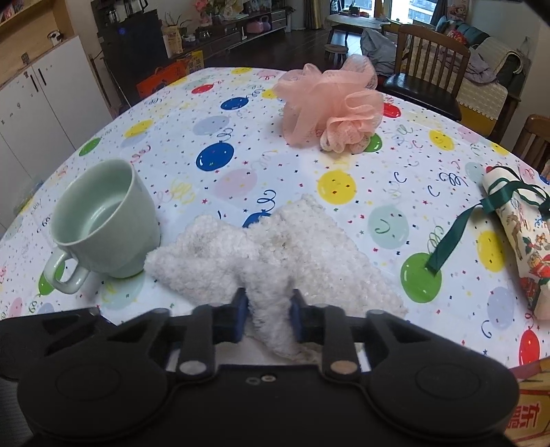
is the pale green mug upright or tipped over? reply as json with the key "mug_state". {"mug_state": "tipped over"}
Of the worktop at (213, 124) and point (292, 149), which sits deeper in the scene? The worktop at (213, 124).
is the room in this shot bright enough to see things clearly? yes, it's well lit and the things on the table are easy to see.
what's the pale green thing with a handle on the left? a mug
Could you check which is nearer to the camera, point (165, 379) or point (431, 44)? Point (165, 379).
